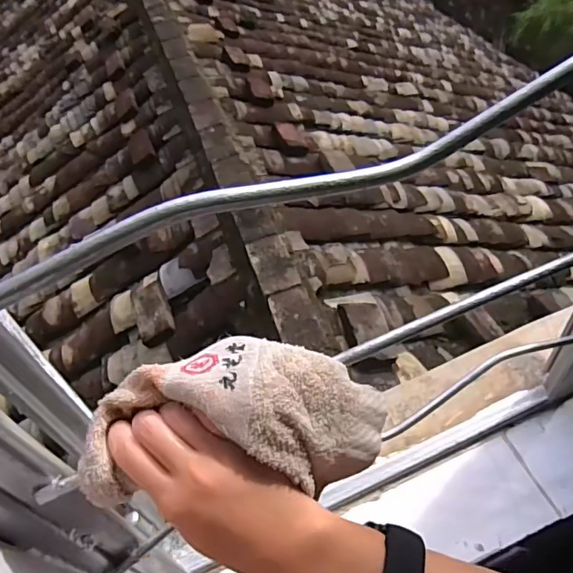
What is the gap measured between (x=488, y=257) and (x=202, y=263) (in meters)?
1.25

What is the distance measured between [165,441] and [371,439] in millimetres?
126

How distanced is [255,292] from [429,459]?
1152 millimetres

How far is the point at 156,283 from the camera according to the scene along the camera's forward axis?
2.05m

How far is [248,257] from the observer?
68.64 inches

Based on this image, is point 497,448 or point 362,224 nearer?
point 497,448

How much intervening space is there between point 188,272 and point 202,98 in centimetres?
98.9

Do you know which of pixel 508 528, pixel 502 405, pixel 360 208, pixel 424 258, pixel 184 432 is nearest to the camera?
pixel 184 432

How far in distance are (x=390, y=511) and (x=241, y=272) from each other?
4.419 ft

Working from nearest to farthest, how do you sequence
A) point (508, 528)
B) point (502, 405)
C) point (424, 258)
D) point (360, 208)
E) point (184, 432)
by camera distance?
point (184, 432), point (508, 528), point (502, 405), point (424, 258), point (360, 208)

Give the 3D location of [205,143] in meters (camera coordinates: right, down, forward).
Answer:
(-0.362, -0.636, 2.249)

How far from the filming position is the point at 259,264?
1.70m

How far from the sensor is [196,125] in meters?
2.34

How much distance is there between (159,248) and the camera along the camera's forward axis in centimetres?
227.0

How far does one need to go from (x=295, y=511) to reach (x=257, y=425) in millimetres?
53

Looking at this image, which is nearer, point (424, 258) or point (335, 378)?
point (335, 378)

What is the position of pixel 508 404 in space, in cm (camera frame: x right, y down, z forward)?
(26.5, 14.2, 60.5)

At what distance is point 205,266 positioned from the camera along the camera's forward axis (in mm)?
1984

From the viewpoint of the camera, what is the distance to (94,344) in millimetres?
2191

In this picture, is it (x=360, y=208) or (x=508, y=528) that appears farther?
(x=360, y=208)

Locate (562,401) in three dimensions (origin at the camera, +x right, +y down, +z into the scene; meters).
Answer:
(0.326, 0.136, 0.598)

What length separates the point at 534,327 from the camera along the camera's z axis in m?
0.68

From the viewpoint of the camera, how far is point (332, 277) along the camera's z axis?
6.168ft
